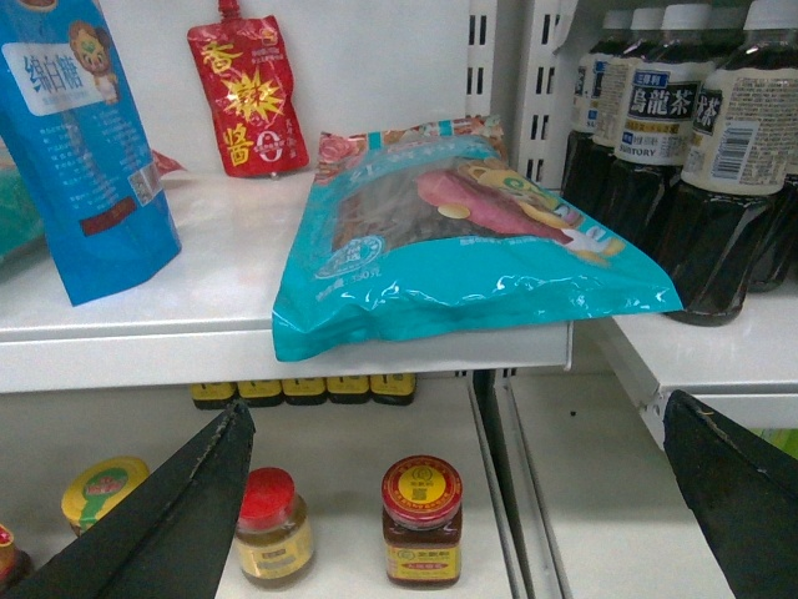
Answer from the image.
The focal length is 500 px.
Prompt: Shift needed to aim at the teal snack bag at (70, 125), excluding any forward motion? No need to be exact.
Response: Getting the TCP in line with the teal snack bag at (70, 125) takes 19 cm left and 2 cm up.

Prompt: How far forward until the jaws are level with the teal snack bag at (70, 125)? No need to be exact.
Response: In the pointing direction, the distance still to close between the jaws and the teal snack bag at (70, 125) is 22 cm.

Prompt: Along the gripper's pointing direction, how far is the fingertip plane from the teal noodle packet at (425, 240)? No need to be exact.
Response: The teal noodle packet at (425, 240) lies ahead of the gripper tips, along the gripper axis, by 18 cm.

